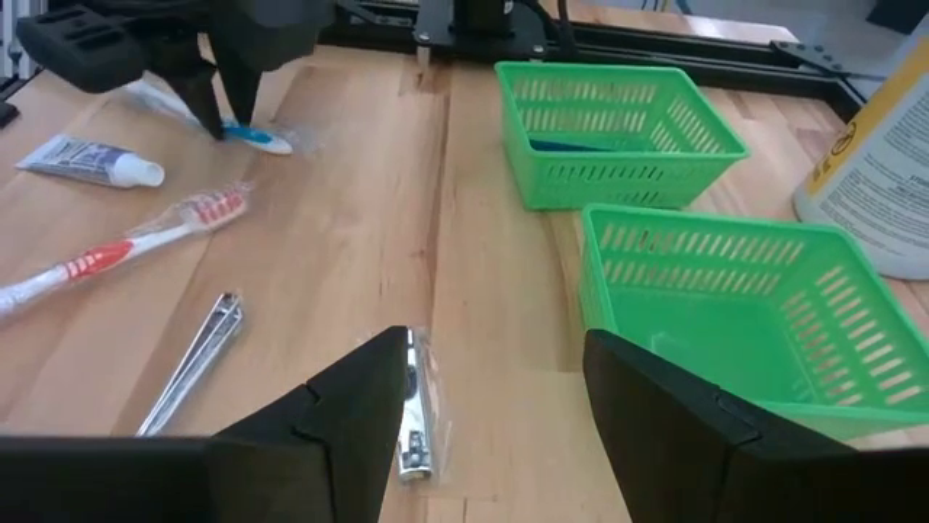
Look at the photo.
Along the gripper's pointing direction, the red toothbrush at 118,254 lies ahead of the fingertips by 14.5 cm.
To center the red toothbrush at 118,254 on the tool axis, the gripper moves 19.8 cm left and 3.0 cm down.
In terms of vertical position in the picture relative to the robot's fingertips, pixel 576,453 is further down.
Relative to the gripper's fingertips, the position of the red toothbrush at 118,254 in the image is higher.
